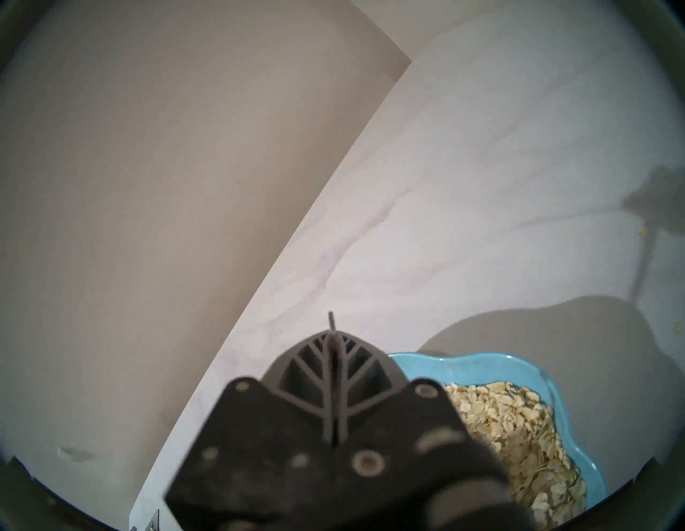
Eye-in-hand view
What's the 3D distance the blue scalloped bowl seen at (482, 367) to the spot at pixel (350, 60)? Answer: 97.2 cm
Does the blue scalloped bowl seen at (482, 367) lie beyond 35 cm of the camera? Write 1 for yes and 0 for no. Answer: 0
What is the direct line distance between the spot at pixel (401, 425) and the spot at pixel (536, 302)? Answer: 17.8 cm
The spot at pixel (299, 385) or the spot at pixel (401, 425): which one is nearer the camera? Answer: The spot at pixel (401, 425)
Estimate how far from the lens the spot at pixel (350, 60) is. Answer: 78.9 cm
